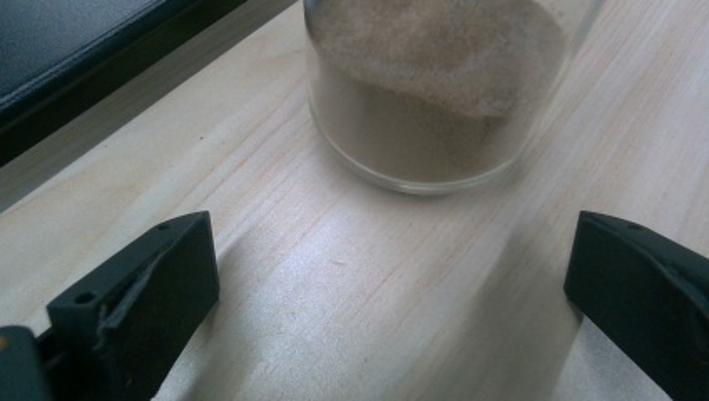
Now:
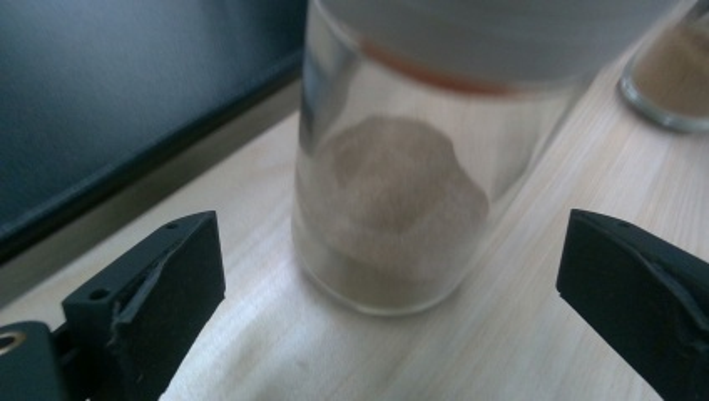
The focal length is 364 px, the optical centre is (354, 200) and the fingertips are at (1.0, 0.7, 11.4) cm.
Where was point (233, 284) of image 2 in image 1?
[246, 182]
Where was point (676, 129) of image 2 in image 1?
out of view
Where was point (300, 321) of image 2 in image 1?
[329, 213]
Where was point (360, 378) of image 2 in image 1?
[407, 272]
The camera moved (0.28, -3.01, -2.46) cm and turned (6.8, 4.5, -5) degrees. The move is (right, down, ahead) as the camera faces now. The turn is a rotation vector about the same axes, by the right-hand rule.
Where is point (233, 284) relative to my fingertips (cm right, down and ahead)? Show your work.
Same point in image 1: (246, 182)
Lens distortion: small
With the camera's turn undone = (246, 182) rotated by (-6.8, -4.5, 5) degrees = (214, 214)
Shift in y = 214 − 284 = -70 px
Pixels from centre = 214 − 200 = 14 px
Depth = (focal length × move down − pixels from centre × move ahead) / shift = (364 × (-3.01) − 14 × (-2.46)) / (-70) = (-1095.64 − (-34.44)) / (-70) = -1061.2 / (-70) = 15.2 cm
Right of the camera = (x − centre x) × depth / focal length = (233 − 354) × 15.2 / 364 = -5.1 cm
Down from the camera = (y − centre y) × depth / focal length = (284 − 200) × 15.2 / 364 = 3.5 cm
Offset = (right, down, depth) − fingertips = (-5.1, 3.5, 15.2) − (1.0, 0.7, 11.4) = (-6.1, 2.8, 3.8) cm
Is that point where the fingertips would close? no
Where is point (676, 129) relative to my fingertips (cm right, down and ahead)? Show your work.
Same point in image 1: out of view, so can't triangulate
Estimated depth ≈ 22.8 cm
Right of the camera ≈ 20.4 cm
Down from the camera ≈ -4.5 cm
Offset = (right, down, depth) − fingertips = (20.4, -4.5, 22.8) − (1.0, 0.7, 11.4) = (19.4, -5.2, 11.4) cm
Is that point where the fingertips would close? no
